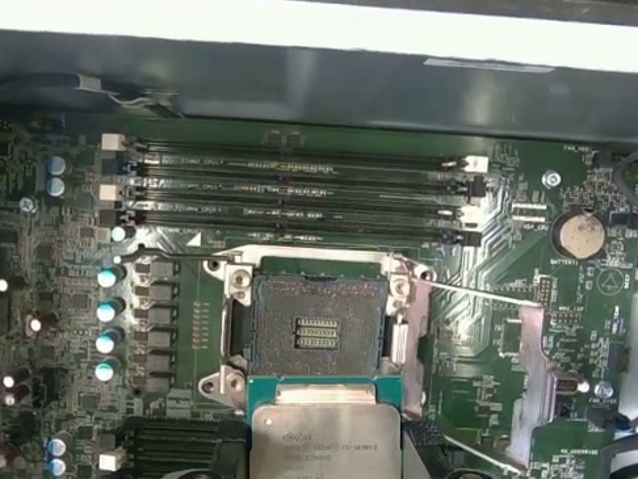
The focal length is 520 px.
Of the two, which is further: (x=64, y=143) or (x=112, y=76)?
(x=64, y=143)

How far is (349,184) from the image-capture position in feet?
0.755

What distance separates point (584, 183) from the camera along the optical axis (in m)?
0.239

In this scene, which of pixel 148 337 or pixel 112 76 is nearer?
pixel 112 76

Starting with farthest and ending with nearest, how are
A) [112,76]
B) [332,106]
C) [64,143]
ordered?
[64,143], [332,106], [112,76]

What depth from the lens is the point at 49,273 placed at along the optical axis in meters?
0.227

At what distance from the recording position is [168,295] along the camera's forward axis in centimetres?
22.5

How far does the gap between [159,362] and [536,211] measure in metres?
0.182

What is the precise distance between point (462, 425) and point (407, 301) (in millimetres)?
69

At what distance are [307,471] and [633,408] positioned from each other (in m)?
0.200

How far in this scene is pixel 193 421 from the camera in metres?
0.235

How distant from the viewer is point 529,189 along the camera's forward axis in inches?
9.37

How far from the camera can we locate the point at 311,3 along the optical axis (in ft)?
0.254

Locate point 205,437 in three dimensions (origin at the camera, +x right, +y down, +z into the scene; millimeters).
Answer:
(-52, 90, 234)

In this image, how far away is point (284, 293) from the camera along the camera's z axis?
0.758 feet

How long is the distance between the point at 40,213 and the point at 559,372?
0.247 m

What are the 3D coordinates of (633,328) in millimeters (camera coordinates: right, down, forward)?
(155, 44, 261)

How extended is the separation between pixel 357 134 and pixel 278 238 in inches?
2.25

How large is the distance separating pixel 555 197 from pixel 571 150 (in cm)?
2.2

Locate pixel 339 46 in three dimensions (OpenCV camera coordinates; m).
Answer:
(0.003, -0.029, 0.079)

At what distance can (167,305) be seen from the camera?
0.758ft

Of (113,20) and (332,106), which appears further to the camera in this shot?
(332,106)

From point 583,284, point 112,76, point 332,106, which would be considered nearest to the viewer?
point 112,76
